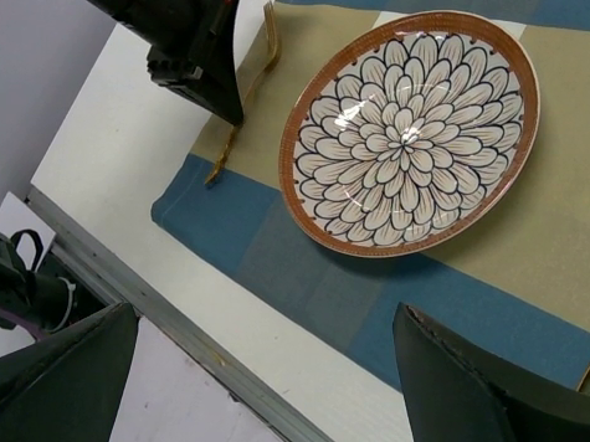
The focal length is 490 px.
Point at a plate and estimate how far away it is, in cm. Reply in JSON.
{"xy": [410, 134], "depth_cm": 39.2}
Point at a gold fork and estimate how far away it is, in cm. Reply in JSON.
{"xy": [272, 32], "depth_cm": 52.7}
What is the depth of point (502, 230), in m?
0.335
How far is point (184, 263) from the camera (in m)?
0.508
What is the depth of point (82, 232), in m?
0.635
